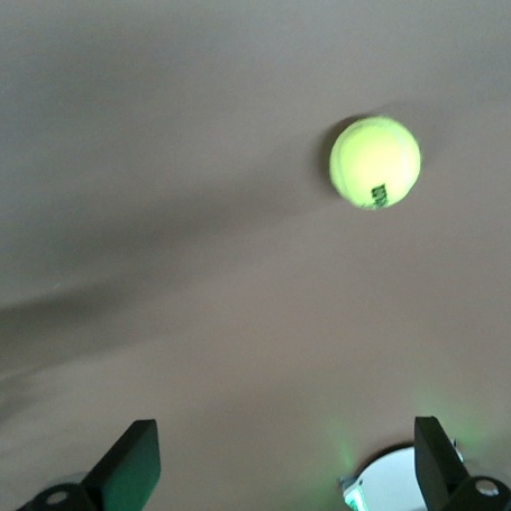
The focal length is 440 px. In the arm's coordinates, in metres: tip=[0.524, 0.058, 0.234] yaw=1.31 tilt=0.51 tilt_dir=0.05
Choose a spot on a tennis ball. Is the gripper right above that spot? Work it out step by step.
Tennis ball: pixel (374, 153)
Going straight down, the gripper lands at: (250, 180)
Gap right in the picture ≈ 0.087 m
Gap up in the picture ≈ 0.036 m
Picture right, in the arm's axes = (cos(yaw), sin(yaw)) = (cos(1.31), sin(1.31)) = (0.258, 0.966)
Picture up, in the arm's axes = (-sin(yaw), cos(yaw)) = (-0.966, 0.258)
Move = gap right · picture right + gap up · picture up = 0.087 · (0.258, 0.966) + 0.036 · (-0.966, 0.258) = (-0.012, 0.093) m
New position = tip + move = (0.524, 0.058) + (-0.012, 0.093) = (0.512, 0.151) m
Distance to move = √((-0.012)² + 0.093²) = 0.094 m
Lined up (within 0.02 m)? 0.094 ≥ 0.02, so no
